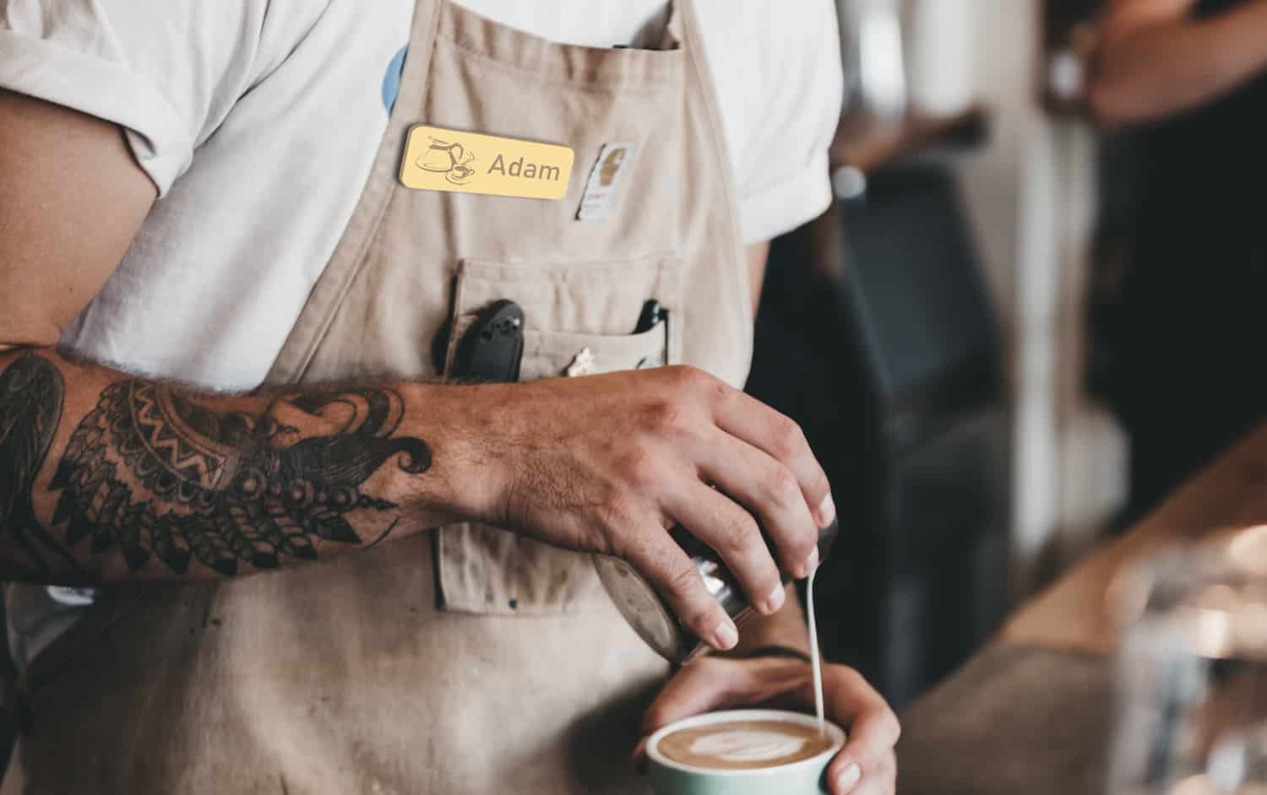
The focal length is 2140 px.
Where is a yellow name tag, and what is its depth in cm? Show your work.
Pixel: (484, 164)
Edges: (405, 156), (570, 174)
Span in the image = √((570 - 405)² + (174 - 156)²) = 166 px
Actual span ≈ 7.9 cm
Distance = focal length × actual span / span in the image = 2140 × 7.9 / 166 = 101.8 cm
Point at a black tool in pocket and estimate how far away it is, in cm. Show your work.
Pixel: (492, 344)
Edges: (473, 380), (514, 303)
Span in the image = √((514 - 473)² + (380 - 303)²) = 87 px
Actual span ≈ 4.2 cm
Distance = focal length × actual span / span in the image = 2140 × 4.2 / 87 = 103.3 cm
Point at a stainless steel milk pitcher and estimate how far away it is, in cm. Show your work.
Pixel: (660, 613)
Edges: (620, 610), (830, 549)
Span in the image = √((830 - 620)² + (610 - 549)²) = 219 px
Actual span ≈ 9.6 cm
Distance = focal length × actual span / span in the image = 2140 × 9.6 / 219 = 93.8 cm
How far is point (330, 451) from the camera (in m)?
0.92
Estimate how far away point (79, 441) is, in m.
0.90
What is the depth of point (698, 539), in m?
0.91
